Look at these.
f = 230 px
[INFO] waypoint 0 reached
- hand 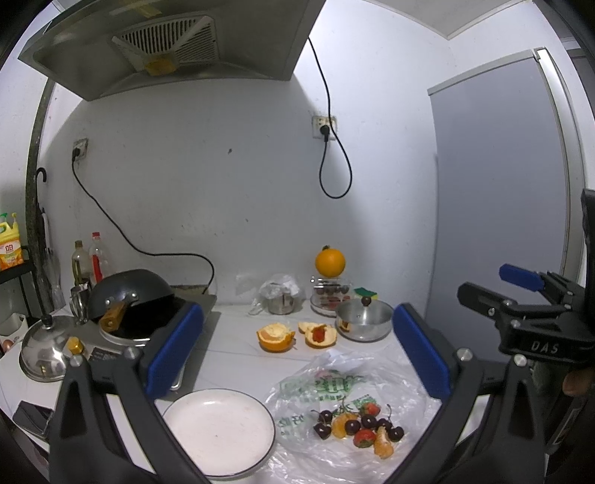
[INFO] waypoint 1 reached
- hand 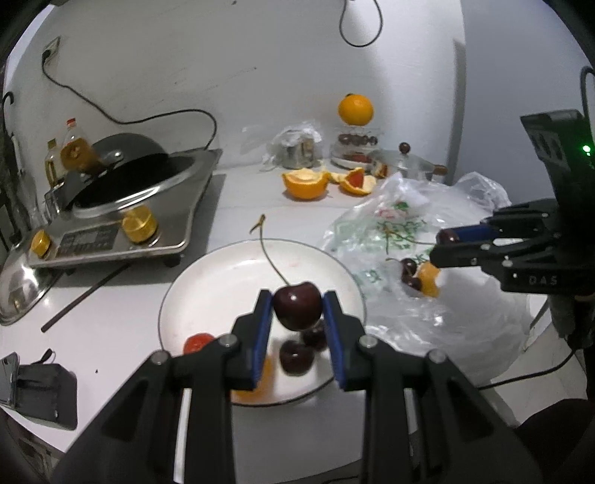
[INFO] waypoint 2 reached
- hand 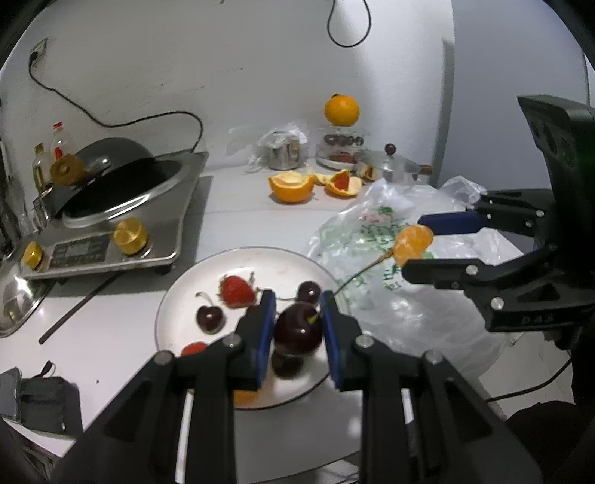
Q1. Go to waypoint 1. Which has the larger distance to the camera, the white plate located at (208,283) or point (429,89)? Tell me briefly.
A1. That would be point (429,89).

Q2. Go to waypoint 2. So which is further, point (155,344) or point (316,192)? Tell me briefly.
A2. Point (316,192) lies farther out.

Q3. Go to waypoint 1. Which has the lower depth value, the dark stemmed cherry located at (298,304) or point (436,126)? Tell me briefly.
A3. Closer: the dark stemmed cherry located at (298,304)

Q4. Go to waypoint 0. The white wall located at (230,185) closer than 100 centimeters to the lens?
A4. Yes.

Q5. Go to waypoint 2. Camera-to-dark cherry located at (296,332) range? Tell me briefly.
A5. Roughly 10.1 centimeters.

